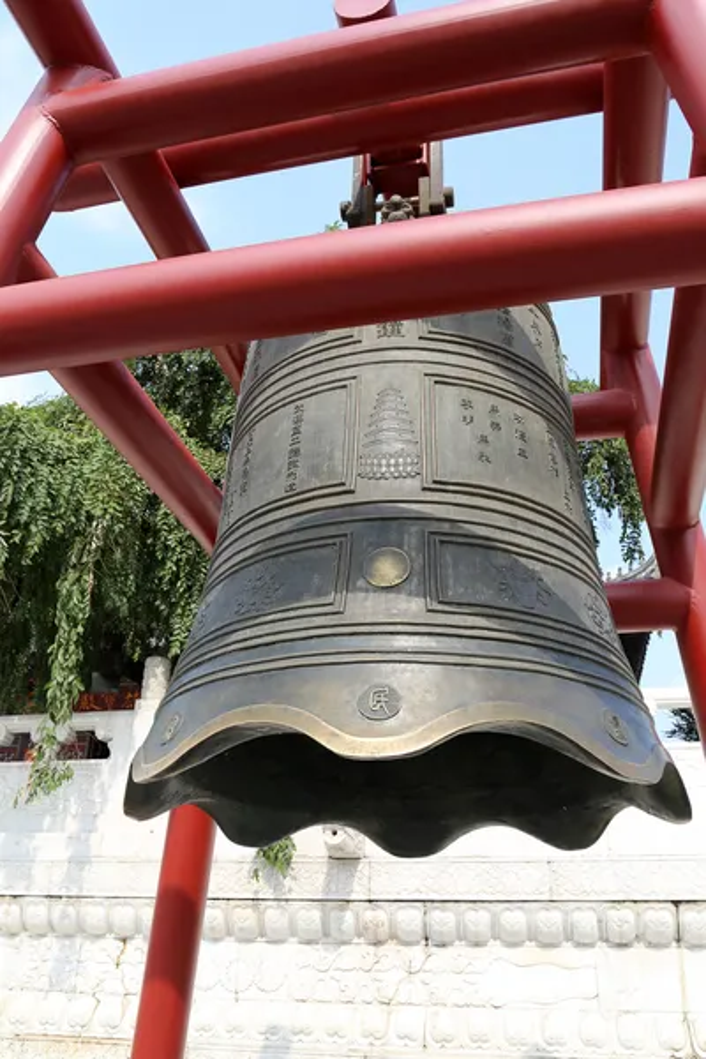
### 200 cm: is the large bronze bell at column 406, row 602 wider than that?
no

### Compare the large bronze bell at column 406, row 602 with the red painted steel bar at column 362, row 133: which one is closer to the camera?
large bronze bell

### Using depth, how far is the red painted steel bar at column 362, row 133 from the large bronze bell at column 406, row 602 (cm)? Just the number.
173

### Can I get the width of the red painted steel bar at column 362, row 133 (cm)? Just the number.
13

